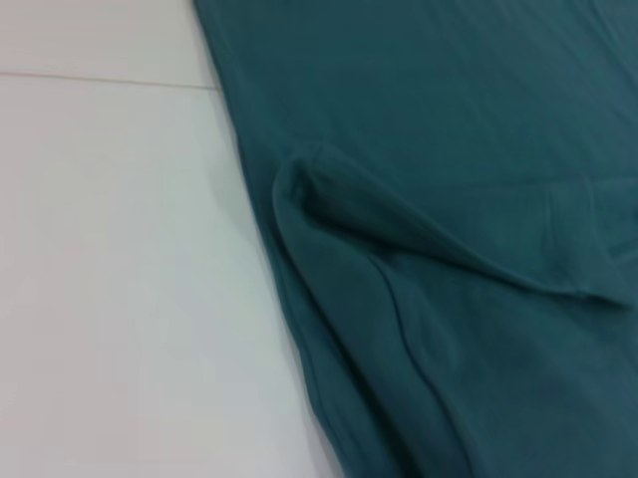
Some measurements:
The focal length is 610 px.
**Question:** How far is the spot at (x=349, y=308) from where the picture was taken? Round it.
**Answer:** 25 cm.

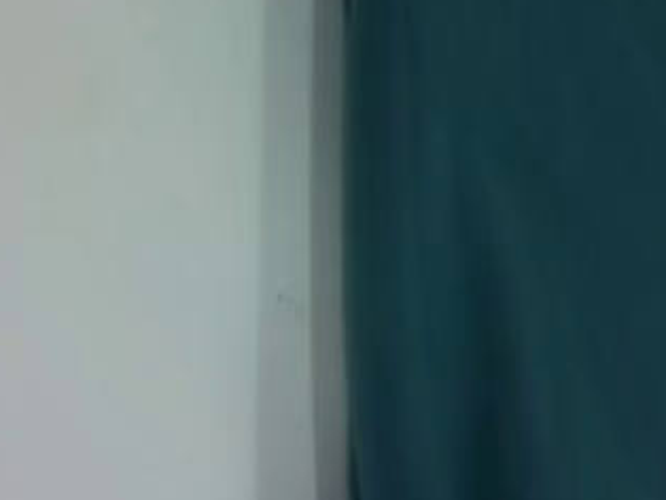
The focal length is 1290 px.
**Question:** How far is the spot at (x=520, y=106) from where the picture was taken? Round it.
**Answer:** 23 cm.

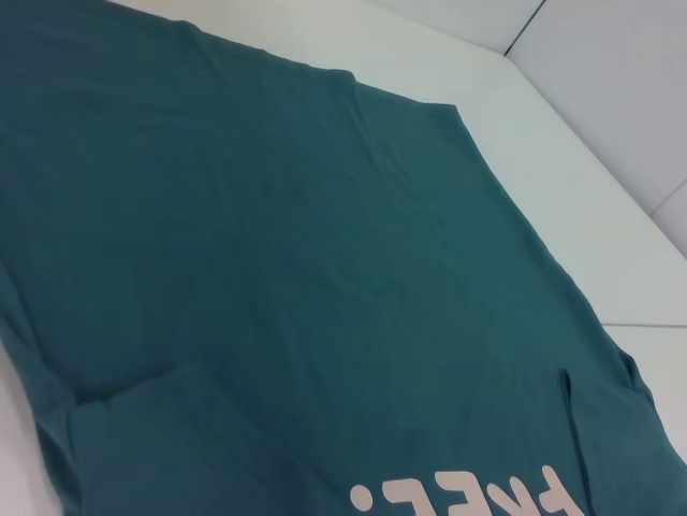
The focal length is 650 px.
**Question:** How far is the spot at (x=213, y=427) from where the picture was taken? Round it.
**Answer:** 33 cm.

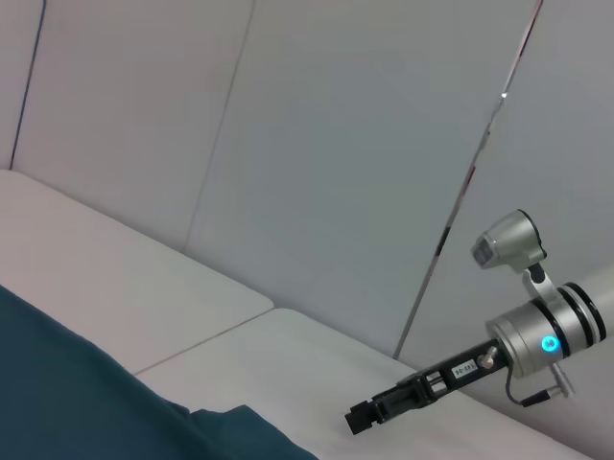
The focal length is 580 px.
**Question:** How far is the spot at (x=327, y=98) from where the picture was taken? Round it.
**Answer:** 84 cm.

